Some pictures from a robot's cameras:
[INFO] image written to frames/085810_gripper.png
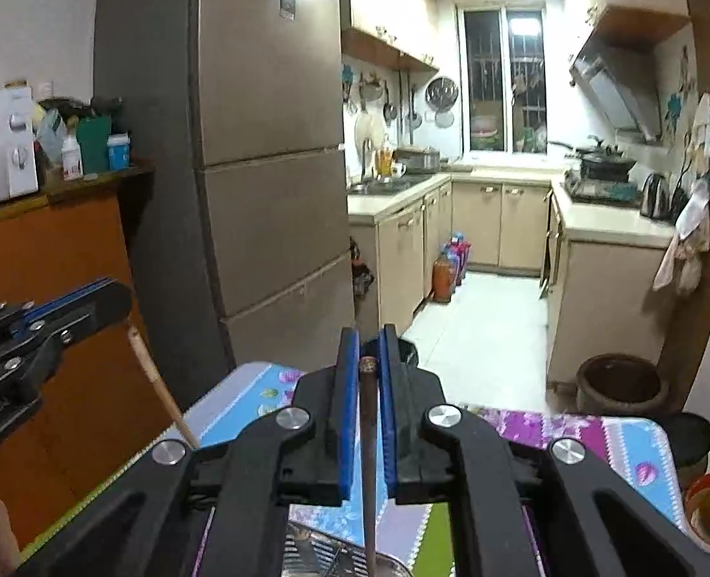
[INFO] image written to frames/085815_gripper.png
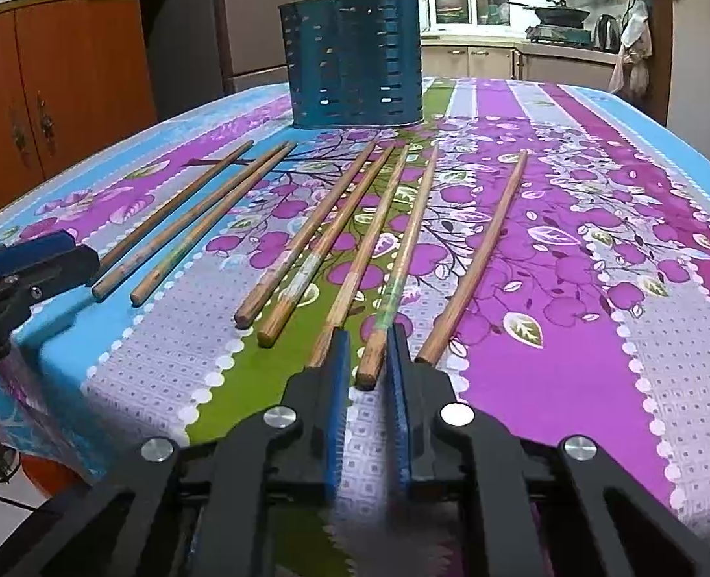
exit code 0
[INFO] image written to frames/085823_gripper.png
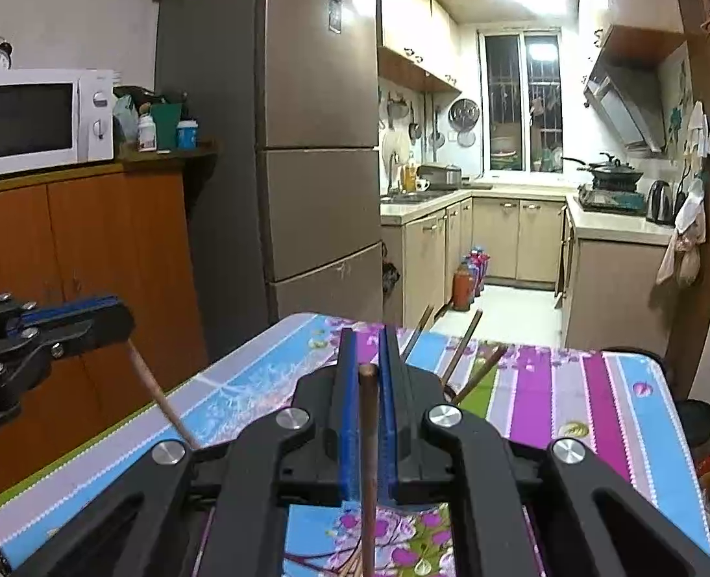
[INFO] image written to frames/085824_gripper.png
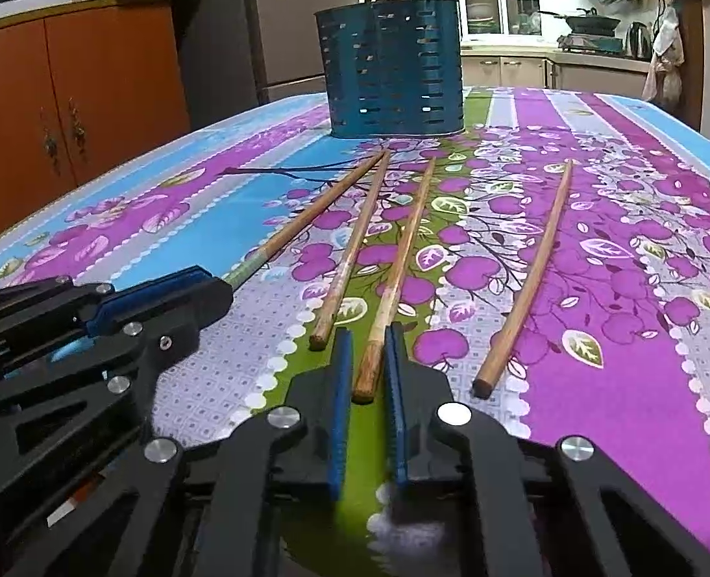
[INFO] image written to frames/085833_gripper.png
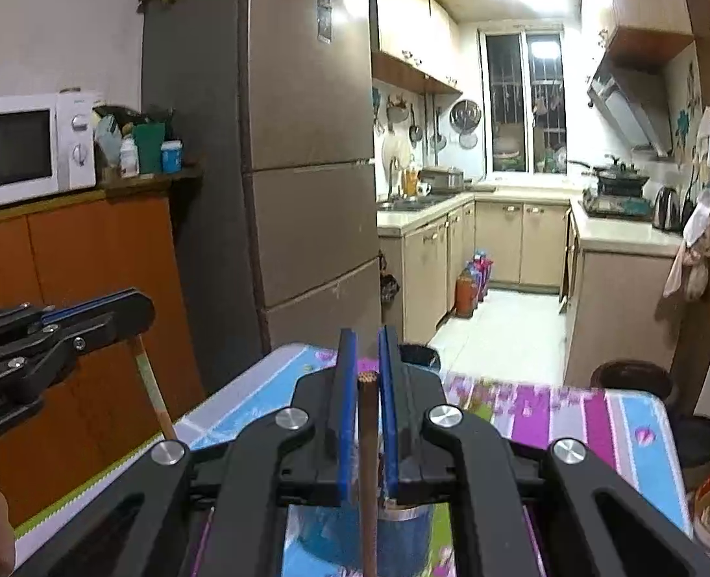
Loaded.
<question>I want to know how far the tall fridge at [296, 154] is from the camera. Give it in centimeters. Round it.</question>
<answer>100</answer>
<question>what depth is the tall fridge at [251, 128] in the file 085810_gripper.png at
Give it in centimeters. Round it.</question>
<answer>84</answer>
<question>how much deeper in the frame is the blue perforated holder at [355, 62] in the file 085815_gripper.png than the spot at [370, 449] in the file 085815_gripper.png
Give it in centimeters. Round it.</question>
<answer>24</answer>
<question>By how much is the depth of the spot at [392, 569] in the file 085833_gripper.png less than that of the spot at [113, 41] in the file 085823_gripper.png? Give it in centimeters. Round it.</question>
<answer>64</answer>
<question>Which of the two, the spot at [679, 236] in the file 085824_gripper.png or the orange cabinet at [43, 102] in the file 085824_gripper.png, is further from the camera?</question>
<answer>orange cabinet at [43, 102] in the file 085824_gripper.png</answer>
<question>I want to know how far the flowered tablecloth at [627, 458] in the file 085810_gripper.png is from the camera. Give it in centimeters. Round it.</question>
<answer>44</answer>
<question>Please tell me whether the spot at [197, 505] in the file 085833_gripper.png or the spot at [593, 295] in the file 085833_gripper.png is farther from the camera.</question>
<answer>spot at [593, 295] in the file 085833_gripper.png</answer>
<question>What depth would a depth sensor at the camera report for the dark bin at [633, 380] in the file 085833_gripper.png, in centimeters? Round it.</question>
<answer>134</answer>
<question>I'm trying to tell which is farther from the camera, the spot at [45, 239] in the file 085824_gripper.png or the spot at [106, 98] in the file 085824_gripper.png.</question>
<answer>spot at [106, 98] in the file 085824_gripper.png</answer>
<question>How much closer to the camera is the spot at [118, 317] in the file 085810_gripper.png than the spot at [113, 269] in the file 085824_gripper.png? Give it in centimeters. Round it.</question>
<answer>6</answer>
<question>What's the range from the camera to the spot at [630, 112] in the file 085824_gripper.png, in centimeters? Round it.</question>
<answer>45</answer>
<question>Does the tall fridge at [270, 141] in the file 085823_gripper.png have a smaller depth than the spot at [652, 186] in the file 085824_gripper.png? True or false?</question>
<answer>false</answer>
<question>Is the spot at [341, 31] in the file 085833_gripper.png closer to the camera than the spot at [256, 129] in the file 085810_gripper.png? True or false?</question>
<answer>false</answer>
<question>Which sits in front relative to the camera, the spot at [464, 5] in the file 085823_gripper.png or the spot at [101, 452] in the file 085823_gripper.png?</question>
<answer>spot at [101, 452] in the file 085823_gripper.png</answer>
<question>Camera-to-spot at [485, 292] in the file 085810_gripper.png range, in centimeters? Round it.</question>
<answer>275</answer>
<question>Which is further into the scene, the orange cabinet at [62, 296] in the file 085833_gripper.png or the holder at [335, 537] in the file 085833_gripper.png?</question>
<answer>orange cabinet</answer>
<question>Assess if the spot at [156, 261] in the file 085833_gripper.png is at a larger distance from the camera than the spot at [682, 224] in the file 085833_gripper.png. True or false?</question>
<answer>false</answer>
